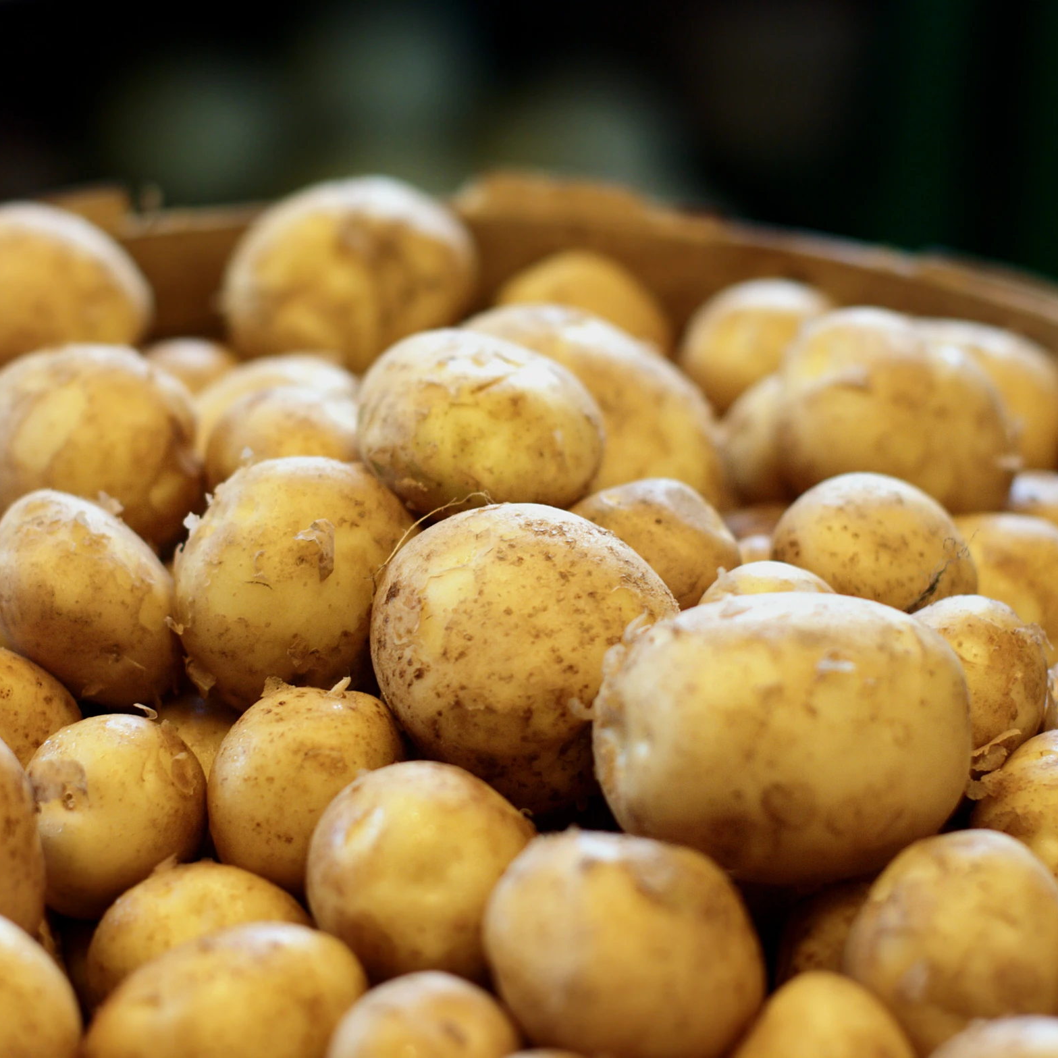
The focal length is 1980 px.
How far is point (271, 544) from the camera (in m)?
0.390
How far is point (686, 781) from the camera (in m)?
0.336
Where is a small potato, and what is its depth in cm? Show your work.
Pixel: (784, 736)
Edge pixels: (598, 736), (965, 736)
Span in the image = 965 - 598 = 367 px
Physical span: about 6.3 cm
Depth = focal length * physical span / span in the image = 1980 * 6.3 / 367 = 34.0 cm
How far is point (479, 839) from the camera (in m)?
0.347
